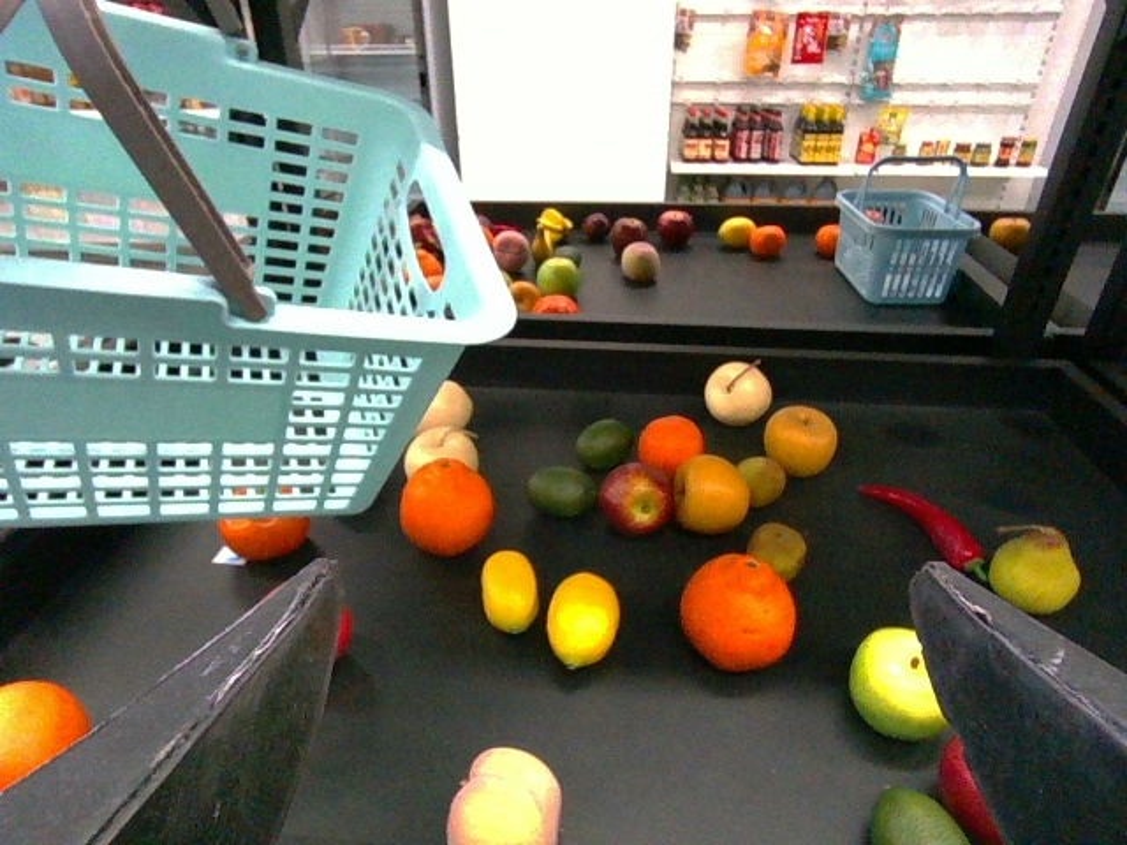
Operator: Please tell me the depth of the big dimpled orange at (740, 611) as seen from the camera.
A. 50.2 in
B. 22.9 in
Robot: B
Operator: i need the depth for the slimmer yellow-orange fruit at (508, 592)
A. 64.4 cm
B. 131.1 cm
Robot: A
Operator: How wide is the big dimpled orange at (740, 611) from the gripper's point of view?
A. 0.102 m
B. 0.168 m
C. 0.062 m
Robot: A
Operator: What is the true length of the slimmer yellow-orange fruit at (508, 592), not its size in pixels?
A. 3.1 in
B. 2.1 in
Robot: A
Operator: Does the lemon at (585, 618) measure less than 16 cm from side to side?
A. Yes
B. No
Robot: A
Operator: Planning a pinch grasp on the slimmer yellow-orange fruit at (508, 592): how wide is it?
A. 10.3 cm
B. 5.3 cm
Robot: B
